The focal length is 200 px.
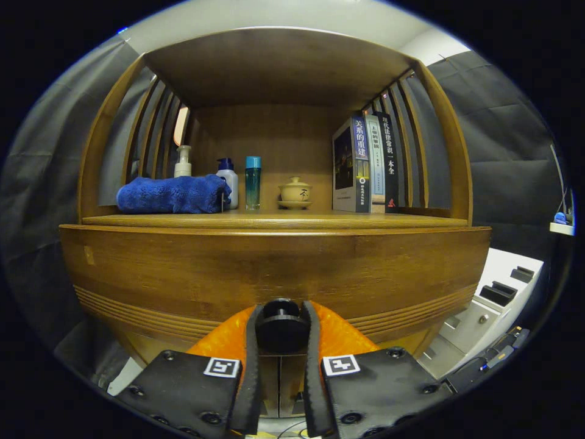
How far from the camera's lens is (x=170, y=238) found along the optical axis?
0.155 m

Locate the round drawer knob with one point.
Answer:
[281, 323]

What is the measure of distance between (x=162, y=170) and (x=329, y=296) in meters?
0.480

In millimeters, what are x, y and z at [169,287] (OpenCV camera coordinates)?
(-118, 74, 155)

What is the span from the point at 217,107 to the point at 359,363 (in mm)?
720

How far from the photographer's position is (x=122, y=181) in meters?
0.252

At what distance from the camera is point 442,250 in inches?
7.25

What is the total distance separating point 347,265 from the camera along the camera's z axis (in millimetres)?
178

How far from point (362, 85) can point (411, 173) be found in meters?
0.307

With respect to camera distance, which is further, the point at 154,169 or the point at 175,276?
the point at 154,169

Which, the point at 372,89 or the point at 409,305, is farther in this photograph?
the point at 372,89

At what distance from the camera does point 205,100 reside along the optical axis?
462mm

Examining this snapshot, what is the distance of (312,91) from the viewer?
45.6cm

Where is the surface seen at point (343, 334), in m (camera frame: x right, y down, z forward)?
(0.032, 0.080, 0.100)

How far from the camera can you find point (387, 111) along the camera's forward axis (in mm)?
389

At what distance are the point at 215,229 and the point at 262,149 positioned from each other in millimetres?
446

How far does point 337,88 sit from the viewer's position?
0.424 metres

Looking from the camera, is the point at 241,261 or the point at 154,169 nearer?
the point at 241,261
